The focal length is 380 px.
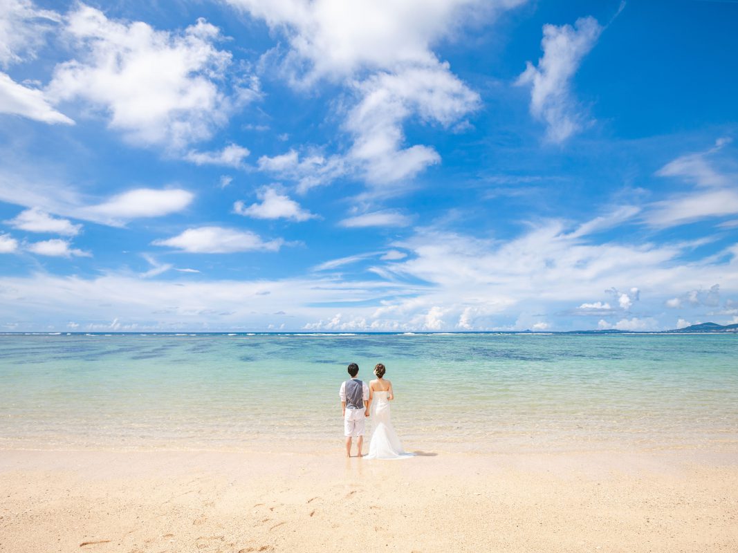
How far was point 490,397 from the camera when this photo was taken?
15506 millimetres

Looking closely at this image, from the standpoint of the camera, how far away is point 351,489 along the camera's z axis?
6.72m

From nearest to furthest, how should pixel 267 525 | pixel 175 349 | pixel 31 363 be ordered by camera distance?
pixel 267 525
pixel 31 363
pixel 175 349

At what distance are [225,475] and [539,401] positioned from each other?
11899 mm

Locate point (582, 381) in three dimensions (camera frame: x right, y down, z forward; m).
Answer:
(11.35, 5.72, 20.01)

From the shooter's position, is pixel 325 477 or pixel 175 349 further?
pixel 175 349

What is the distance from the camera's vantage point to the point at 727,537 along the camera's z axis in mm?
5049

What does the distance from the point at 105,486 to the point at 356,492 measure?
4.67m

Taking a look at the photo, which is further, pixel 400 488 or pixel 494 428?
pixel 494 428

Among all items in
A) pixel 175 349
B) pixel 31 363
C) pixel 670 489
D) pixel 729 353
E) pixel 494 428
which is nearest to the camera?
pixel 670 489

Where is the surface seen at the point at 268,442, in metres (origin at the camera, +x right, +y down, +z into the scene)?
(-2.64, 4.44, 9.94)

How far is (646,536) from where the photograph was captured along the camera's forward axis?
16.6 feet

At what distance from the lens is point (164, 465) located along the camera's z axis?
8048mm

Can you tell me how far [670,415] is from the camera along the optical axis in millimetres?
12258

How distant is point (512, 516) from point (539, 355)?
39265 millimetres

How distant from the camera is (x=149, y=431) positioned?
36.2 ft

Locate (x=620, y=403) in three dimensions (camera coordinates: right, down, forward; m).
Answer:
(9.57, 4.91, 14.30)

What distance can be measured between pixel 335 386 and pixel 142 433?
31.3ft

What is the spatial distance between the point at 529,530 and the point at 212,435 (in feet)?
28.4

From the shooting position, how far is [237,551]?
4.81 metres

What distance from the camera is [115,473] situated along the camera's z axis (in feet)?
24.9

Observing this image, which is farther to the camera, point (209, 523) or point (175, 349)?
point (175, 349)

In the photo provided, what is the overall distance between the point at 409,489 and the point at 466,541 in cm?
180
